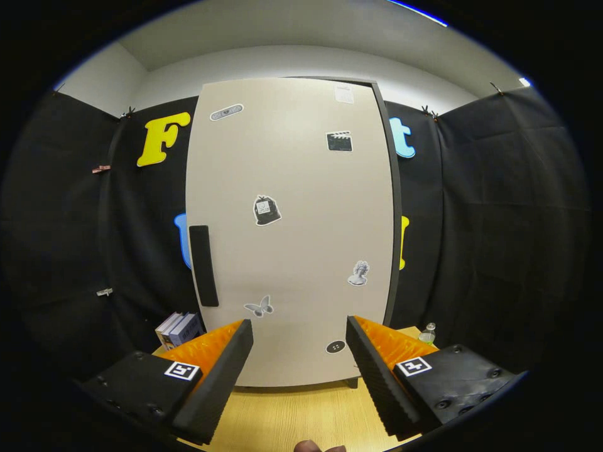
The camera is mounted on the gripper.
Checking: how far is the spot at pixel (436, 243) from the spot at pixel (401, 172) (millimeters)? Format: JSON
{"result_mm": 456}

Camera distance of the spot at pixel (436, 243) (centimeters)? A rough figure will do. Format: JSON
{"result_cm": 90}

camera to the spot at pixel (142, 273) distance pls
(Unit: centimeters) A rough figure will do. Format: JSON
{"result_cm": 67}

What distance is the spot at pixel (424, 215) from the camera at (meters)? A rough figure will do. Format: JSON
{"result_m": 0.89}

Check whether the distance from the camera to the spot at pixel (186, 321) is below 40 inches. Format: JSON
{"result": true}

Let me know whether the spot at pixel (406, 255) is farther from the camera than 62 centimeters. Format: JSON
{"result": true}

